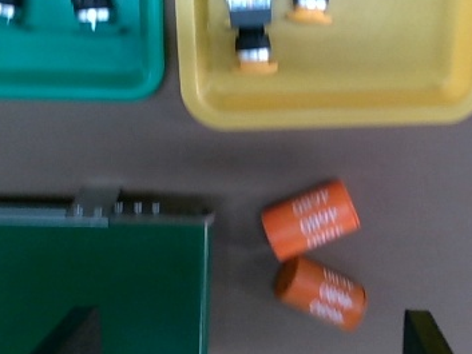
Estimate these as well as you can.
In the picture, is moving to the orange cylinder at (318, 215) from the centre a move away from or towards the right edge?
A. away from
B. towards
B
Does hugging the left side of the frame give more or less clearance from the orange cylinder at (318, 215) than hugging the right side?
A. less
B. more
B
